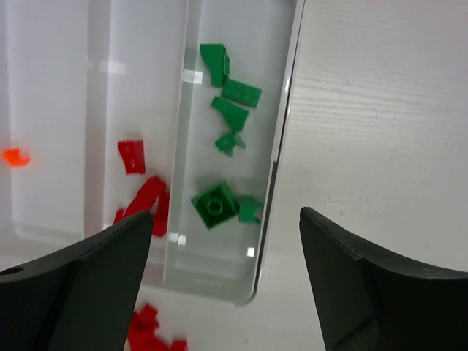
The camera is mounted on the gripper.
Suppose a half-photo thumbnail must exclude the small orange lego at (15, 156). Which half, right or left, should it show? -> Right.
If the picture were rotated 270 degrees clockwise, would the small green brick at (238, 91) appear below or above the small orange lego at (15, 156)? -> Above.
